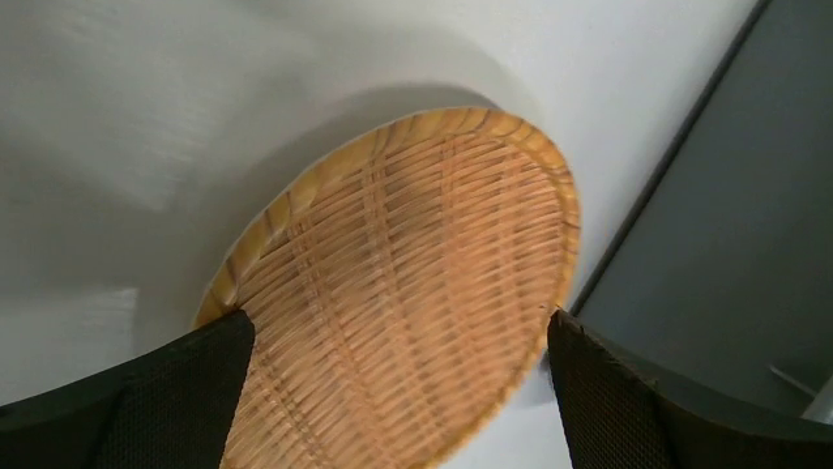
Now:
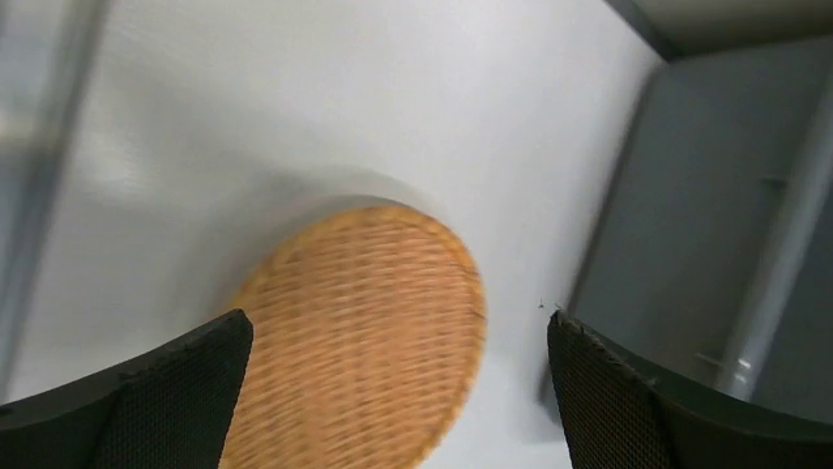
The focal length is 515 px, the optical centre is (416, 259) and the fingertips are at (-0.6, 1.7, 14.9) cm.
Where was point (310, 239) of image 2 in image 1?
[355, 164]
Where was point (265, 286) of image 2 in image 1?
[278, 238]
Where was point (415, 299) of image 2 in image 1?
[486, 252]
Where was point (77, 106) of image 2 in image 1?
out of view
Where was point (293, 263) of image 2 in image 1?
[320, 201]
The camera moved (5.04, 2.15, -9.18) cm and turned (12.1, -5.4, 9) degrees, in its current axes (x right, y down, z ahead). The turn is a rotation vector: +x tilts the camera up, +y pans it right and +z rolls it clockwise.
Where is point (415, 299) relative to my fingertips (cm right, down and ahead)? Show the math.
In image 1: (486, 252)
Lens distortion: small
With the camera's turn undone = (486, 252) rotated by (-12.1, 5.4, -9) degrees = (545, 347)
Shift in x = 545 - 415 = 130 px
Pixels from centre = 545 - 416 = 129 px
Depth = (focal length * move right - pixels from centre * move ahead) / shift = (515 * 5.04 - 129 * (-9.18)) / 130 = (2595.6 - (-1184.22)) / 130 = 3779.82 / 130 = 29.1 cm
Right of the camera = (x - centre x) * depth / focal length = (415 - 416) * 29.1 / 515 = -0.1 cm
Down from the camera = (y - centre y) * depth / focal length = (299 - 259) * 29.1 / 515 = 2.3 cm
From the fingertips = (right, down, depth) - fingertips = (-0.1, 2.3, 29.1) - (-0.6, 1.7, 14.9) = (0.5, 0.6, 14.2) cm
Between the fingers? no
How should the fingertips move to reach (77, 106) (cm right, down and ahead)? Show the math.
In image 1: out of view, so can't triangulate
Depth ~ 18.9 cm
Right of the camera ~ -12.6 cm
Down from the camera ~ -5.7 cm
From the fingertips = (right, down, depth) - fingertips = (-12.6, -5.7, 18.9) - (-0.6, 1.7, 14.9) = (-12.0, -7.4, 4.0) cm
Between the fingers? no
